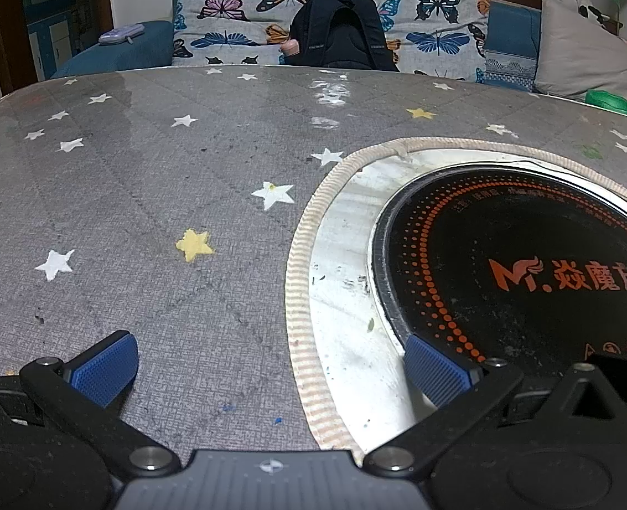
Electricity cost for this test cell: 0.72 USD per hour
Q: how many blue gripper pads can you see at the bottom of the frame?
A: There are two blue gripper pads.
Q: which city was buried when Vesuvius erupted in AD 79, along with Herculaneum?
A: Pompeii was buried along with Herculaneum.
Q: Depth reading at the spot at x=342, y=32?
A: 46.7 inches
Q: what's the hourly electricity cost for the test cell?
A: It's 0.72 USD per hour.
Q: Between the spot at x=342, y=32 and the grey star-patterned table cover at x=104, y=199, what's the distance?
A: 47.2 inches
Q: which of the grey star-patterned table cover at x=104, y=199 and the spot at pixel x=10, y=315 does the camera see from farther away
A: The grey star-patterned table cover at x=104, y=199
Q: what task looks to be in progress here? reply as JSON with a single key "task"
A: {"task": "unclear; the gripper is open over the table and holding nothing"}
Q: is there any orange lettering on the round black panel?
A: Yes, there is.
